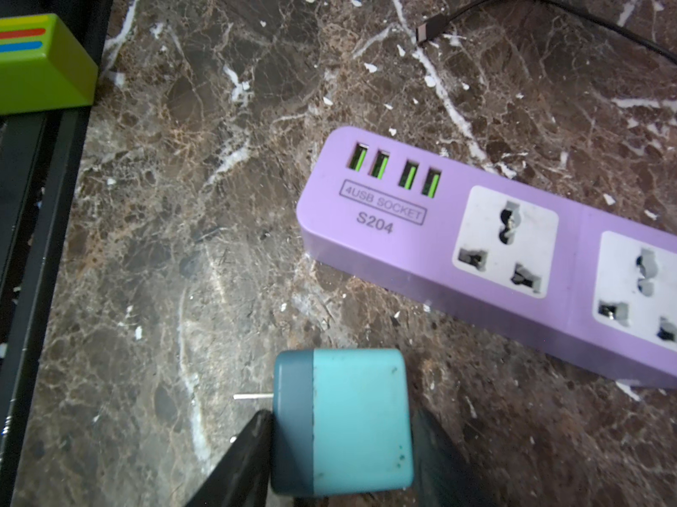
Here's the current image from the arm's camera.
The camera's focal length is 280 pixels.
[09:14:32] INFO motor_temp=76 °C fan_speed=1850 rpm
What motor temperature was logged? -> The logged motor temperature was 76 °C.
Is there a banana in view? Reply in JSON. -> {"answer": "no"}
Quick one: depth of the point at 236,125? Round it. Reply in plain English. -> It's about 6 inches away.
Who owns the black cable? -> I can't tell from the photo who owns the black cable.
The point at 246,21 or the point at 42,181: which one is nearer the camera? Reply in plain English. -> Looks like the point at 42,181.
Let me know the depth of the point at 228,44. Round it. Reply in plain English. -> The camera is 7 inches from the point at 228,44.
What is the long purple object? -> It is a power strip with sockets and USB ports.
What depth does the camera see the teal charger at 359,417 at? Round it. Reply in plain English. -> Its depth is about 3 inches.
